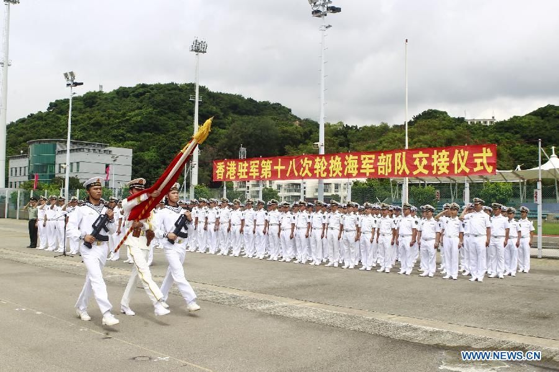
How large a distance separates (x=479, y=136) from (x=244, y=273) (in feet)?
169

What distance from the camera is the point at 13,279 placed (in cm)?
1126

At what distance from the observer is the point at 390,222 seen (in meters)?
14.5

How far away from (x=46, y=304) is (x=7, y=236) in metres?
19.1

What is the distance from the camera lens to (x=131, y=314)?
7.75 meters

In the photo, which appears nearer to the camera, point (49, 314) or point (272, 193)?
point (49, 314)

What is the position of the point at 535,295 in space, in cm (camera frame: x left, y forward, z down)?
(-515, 1031, 220)

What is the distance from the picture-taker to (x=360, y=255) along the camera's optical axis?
1603 centimetres

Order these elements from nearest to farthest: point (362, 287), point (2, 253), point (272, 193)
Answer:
point (362, 287), point (2, 253), point (272, 193)

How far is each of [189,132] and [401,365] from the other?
6688 cm

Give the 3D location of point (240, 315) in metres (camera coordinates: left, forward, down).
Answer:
(0.61, 7.94, 2.01)

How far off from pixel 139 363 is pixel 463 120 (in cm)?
7033

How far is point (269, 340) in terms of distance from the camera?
6.52 m

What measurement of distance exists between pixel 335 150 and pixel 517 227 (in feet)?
159

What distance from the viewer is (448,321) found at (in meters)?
7.85

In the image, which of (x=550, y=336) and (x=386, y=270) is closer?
(x=550, y=336)

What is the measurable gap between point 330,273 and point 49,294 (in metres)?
7.11

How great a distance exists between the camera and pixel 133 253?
7.70 metres

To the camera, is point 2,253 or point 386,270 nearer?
point 386,270

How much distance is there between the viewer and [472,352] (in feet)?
19.9

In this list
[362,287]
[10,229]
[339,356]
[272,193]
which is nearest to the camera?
[339,356]

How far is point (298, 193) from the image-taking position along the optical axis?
2327cm

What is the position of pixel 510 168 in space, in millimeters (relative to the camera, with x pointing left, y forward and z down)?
(-22280, 49406, -1645)
